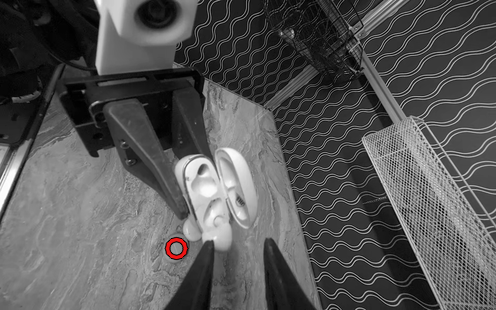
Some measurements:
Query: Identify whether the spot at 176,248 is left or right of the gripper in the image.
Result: left
